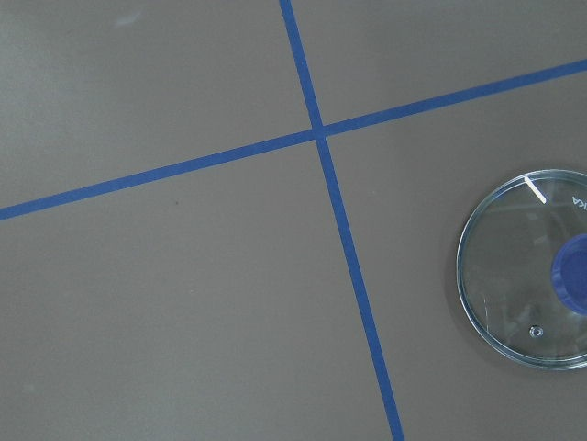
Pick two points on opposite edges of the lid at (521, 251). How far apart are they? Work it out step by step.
True size ≈ 16.4 cm
Edges: (521, 175), (521, 362)
Apparent size = 362 − 175 = 187 px
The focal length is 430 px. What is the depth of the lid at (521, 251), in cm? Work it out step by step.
Depth = focal length × true size / apparent size = 430 × 16.4 / 187 = 37.7 cm
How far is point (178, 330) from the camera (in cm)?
38.1
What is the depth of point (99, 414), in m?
0.380
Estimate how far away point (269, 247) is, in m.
0.382
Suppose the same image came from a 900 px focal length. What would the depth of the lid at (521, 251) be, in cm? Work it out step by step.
Depth = focal length × true size / apparent size = 900 × 16.4 / 187 = 78.9 cm
